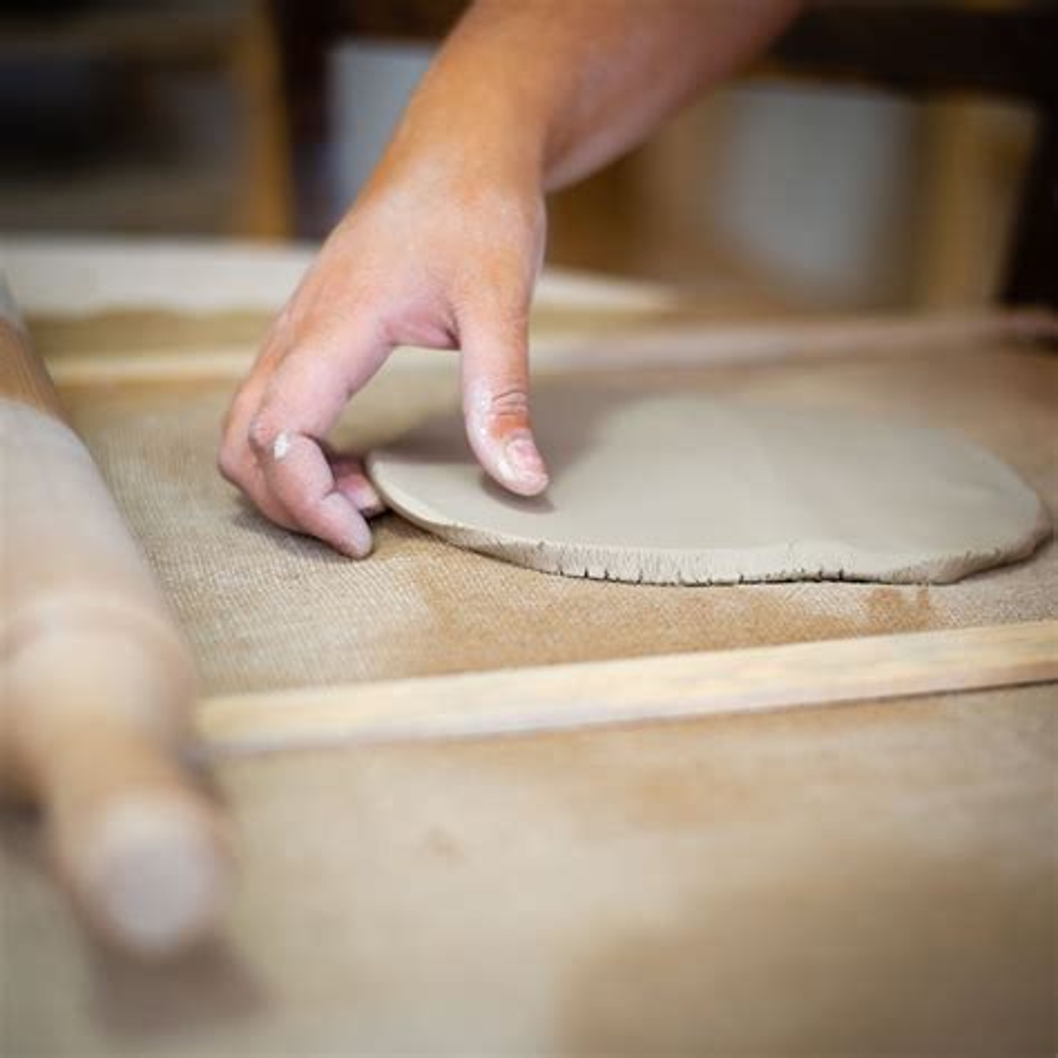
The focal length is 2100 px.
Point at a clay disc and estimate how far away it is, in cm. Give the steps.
Location: (724, 496)
Endpoints: (376, 476), (1045, 510)
Size in pixels = √((1045 - 376)² + (510 - 476)²) = 670 px
True size ≈ 23.0 cm
Distance from the camera = focal length × true size / size in pixels = 2100 × 23.0 / 670 = 72.1 cm
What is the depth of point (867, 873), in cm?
55.2
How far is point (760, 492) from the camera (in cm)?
71.9
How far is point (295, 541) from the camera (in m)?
0.708
